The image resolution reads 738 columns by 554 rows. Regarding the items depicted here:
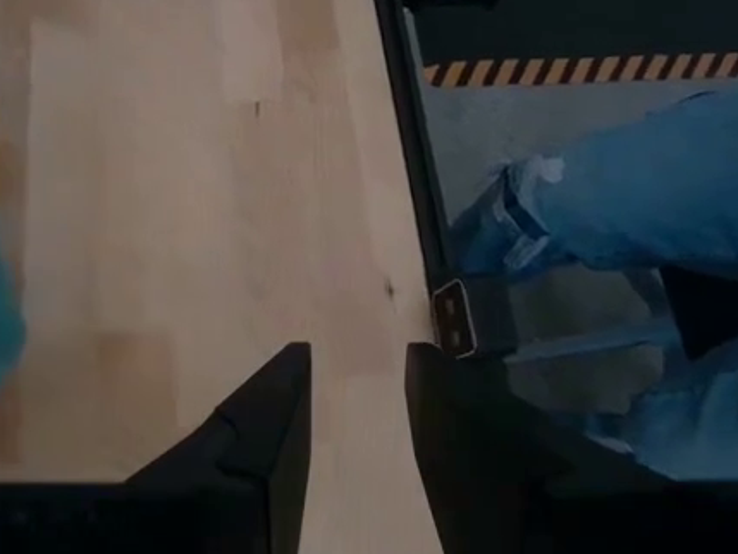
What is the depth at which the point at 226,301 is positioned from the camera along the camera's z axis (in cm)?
33.6

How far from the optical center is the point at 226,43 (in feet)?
1.276

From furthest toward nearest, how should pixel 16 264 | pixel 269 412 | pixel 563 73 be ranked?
pixel 563 73
pixel 16 264
pixel 269 412

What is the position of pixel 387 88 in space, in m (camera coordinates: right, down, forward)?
(0.013, -0.136, 0.404)

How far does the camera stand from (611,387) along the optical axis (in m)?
1.173

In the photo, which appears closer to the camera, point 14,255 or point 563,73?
point 14,255

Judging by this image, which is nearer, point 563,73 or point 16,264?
point 16,264

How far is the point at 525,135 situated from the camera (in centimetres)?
132.2

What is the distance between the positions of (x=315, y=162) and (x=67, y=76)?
18.0cm

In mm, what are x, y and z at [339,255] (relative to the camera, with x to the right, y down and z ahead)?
(-20, -14, 360)

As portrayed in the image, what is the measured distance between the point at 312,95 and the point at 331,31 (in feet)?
0.190

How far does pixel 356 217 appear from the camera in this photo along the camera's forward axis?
1.213 feet

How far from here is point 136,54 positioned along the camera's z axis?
0.372 m

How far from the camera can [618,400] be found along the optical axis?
1.168 metres

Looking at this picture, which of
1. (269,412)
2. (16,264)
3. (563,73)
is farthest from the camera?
(563,73)

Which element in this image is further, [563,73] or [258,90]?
[563,73]

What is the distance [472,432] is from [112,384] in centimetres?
28.8

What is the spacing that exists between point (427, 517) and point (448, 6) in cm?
57.1

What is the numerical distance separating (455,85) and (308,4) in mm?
969

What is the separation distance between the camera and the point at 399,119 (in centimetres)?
39.8

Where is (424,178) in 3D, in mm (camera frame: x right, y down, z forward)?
(37, -68, 388)

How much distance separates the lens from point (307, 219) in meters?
0.363

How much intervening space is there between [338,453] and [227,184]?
0.182 meters
